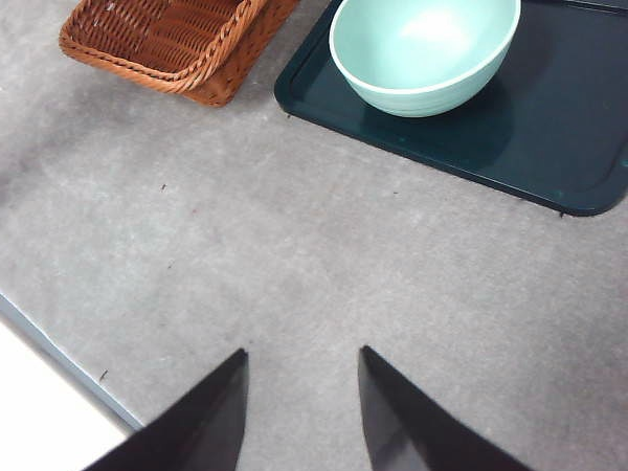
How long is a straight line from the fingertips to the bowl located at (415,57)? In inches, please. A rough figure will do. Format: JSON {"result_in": 12}
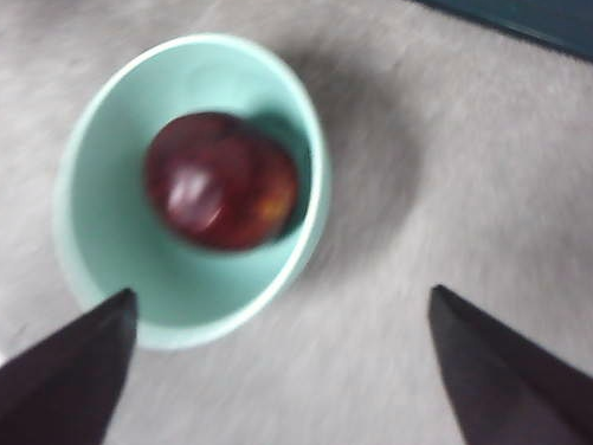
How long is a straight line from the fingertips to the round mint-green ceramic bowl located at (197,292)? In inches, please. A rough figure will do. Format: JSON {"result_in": 4}
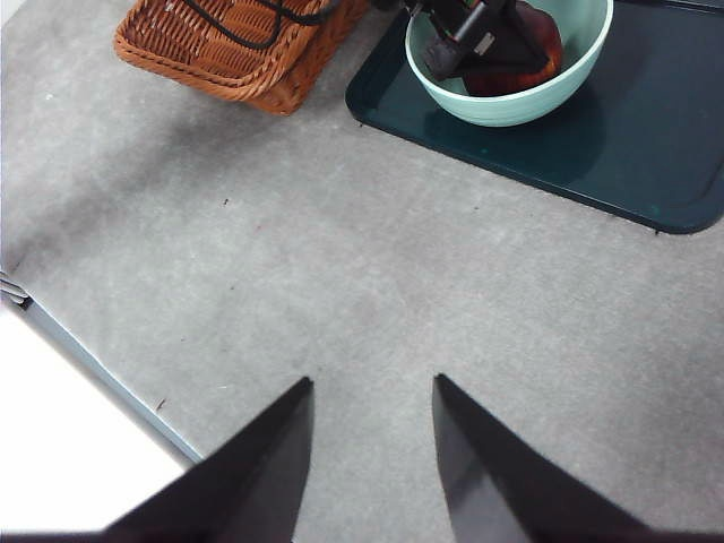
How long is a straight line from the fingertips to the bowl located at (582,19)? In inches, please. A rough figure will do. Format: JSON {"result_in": 12}
